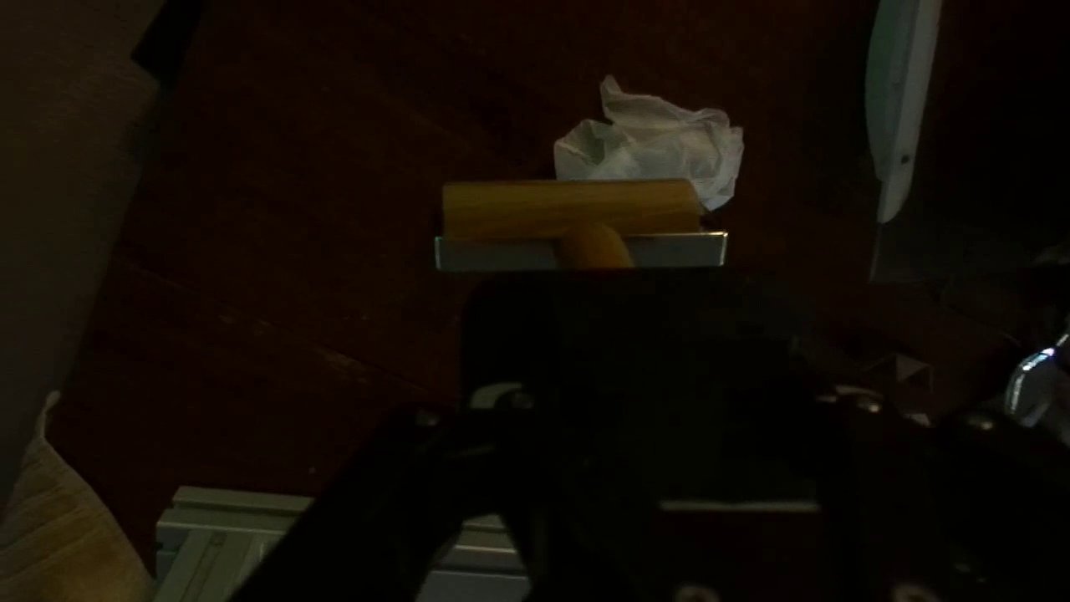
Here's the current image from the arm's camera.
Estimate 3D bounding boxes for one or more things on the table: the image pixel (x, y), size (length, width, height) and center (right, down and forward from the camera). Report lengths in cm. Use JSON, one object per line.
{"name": "crumpled white tissue", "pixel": [647, 137], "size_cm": [11.6, 6.0, 1.8], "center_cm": [7.4, -9.4, 37.2]}

